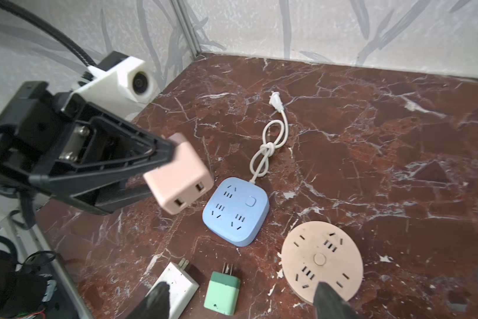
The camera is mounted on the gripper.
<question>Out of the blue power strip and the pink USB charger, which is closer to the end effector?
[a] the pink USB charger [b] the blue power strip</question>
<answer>a</answer>
